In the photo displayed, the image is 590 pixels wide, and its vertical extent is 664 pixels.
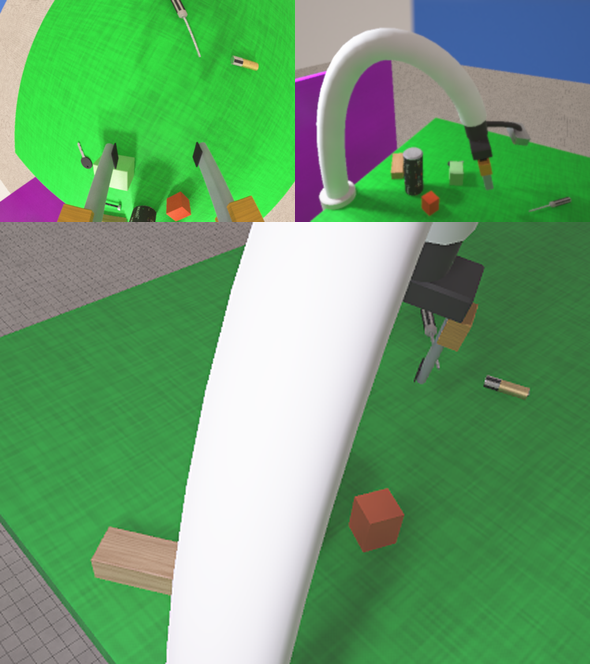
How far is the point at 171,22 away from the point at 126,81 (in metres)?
0.121

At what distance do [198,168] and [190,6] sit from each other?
0.279 m

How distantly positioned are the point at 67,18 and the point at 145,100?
0.800ft

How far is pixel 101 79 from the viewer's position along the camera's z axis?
211mm

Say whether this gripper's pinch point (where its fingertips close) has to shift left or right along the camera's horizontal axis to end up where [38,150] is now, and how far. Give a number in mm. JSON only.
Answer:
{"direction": "left", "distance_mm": 300}

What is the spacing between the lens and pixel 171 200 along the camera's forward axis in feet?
0.701

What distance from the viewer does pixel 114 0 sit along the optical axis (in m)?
0.186

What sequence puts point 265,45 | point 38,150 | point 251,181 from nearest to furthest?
1. point 265,45
2. point 251,181
3. point 38,150

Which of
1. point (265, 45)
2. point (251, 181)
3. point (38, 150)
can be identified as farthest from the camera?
point (38, 150)

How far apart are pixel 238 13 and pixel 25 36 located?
2294 millimetres

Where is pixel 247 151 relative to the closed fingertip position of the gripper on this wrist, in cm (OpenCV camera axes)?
(17.7, 3.6, 6.5)

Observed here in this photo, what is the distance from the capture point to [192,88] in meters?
0.193

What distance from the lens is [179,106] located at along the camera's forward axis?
7.87 inches

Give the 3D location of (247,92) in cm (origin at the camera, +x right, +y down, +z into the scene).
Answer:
(16.6, -3.1, 18.0)

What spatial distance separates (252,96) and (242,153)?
0.102 m

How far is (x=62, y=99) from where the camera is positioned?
0.228m

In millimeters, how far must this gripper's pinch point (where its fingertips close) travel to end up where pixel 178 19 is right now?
198

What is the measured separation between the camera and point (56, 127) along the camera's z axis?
240mm

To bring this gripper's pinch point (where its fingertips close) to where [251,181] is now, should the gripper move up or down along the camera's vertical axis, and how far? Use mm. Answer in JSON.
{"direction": "down", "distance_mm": 111}

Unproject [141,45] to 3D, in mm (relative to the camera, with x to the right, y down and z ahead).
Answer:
(-9, -101, 194)

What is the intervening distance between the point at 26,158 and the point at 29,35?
1.858m

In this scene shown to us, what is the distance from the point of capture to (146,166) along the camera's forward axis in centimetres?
22.3

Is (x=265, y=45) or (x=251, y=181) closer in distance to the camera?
(x=265, y=45)

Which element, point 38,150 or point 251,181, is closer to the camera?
point 251,181

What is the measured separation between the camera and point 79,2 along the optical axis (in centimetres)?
19.4

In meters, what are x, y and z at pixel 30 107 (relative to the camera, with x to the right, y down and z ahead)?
(-0.290, -0.009, 0.247)

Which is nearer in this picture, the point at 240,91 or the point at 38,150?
the point at 240,91
